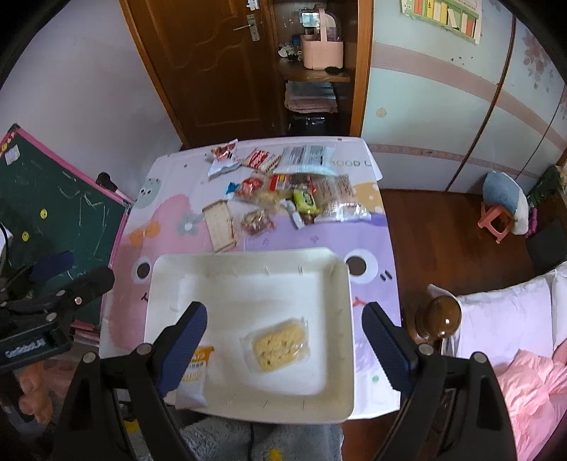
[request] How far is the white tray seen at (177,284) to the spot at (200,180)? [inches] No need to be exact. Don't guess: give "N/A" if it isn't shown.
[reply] The distance from the white tray seen at (177,284) to the spot at (200,180) is 11 in.
